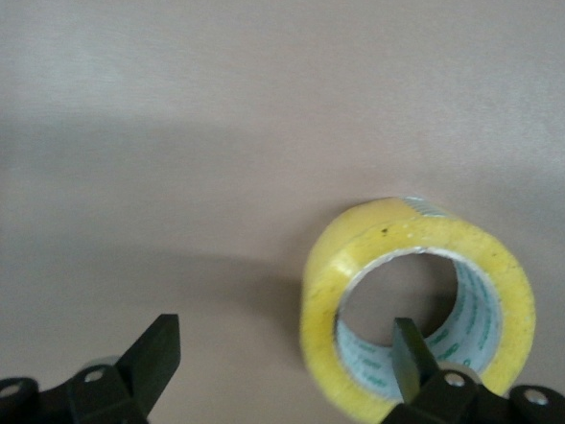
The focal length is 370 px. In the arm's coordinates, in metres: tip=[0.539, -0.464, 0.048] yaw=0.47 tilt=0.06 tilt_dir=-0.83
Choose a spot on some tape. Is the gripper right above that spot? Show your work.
Tape: at (326, 291)
Where the gripper would land: (290, 294)
Gap right in the image ≈ 0.017 m
Gap up in the image ≈ 0.023 m
Image right, in the arm's axes = (cos(yaw), sin(yaw)) = (cos(0.47), sin(0.47)) = (0.892, 0.453)
Image up, in the arm's axes = (-sin(yaw), cos(yaw)) = (-0.453, 0.892)
Move = gap right * image right + gap up * image up = 0.017 * (0.892, 0.453) + 0.023 * (-0.453, 0.892) = (0.005, 0.028) m
Target = tip + move = (0.539, -0.464) + (0.005, 0.028) = (0.544, -0.436) m
Length of the move = sqrt(0.005^2 + 0.028^2) = 0.028 m
Lined up (within 0.02 m)? 0.028 >= 0.02, so no
